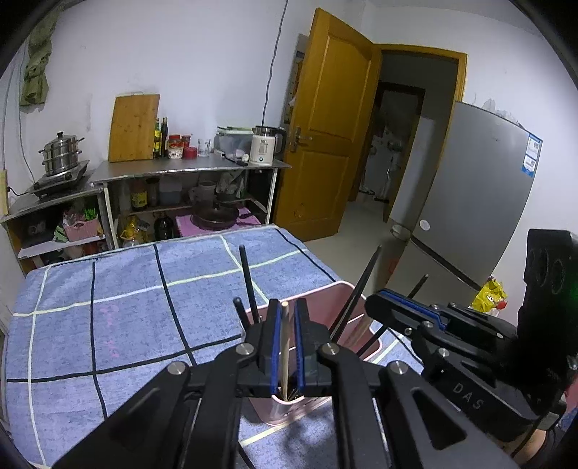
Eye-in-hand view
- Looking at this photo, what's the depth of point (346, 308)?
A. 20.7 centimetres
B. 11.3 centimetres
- A.
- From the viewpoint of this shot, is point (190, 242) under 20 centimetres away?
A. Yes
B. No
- B.
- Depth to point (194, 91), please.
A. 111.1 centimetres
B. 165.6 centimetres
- A.
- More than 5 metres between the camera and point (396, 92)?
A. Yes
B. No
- B.
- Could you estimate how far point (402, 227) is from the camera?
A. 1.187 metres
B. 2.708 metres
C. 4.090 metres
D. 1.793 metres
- B.
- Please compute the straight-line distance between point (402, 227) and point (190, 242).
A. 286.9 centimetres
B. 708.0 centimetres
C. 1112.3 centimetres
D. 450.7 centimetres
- A.
